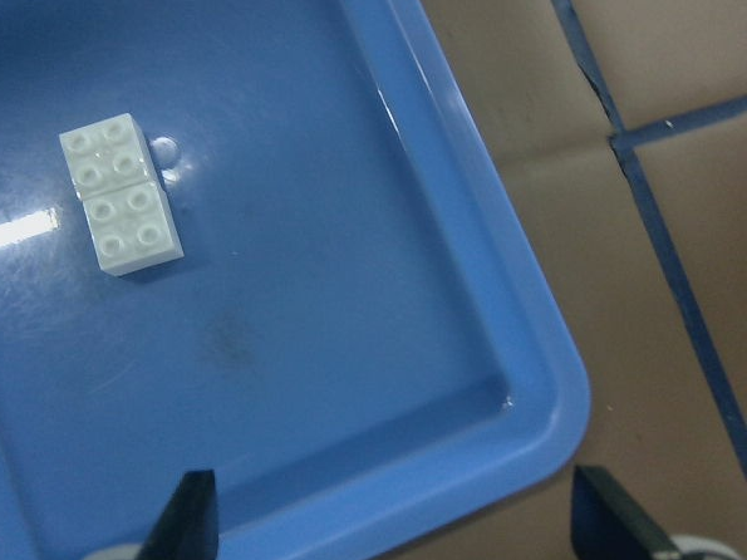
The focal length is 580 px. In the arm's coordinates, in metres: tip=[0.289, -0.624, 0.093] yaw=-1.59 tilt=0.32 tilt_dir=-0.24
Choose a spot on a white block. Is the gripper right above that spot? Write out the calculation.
White block: at (132, 226)
Going straight down, the gripper lands at: (361, 453)
Error right in the picture: about -0.098 m
Error up in the picture: about 0.096 m
Picture right, in the arm's axes = (cos(yaw), sin(yaw)) = (cos(-1.59), sin(-1.59)) = (-0.019, -1.000)
Picture up, in the arm's axes = (-sin(yaw), cos(yaw)) = (1.000, -0.019)
Move = error right * picture right + error up * picture up = -0.098 * (-0.019, -1.000) + 0.096 * (1.000, -0.019) = (0.098, 0.096) m
Target = tip + move = (0.289, -0.624) + (0.098, 0.096) = (0.387, -0.528) m
Length of the move = sqrt(0.098^2 + 0.096^2) = 0.137 m
Lined up (within 0.02 m)? 0.137 >= 0.02, so no
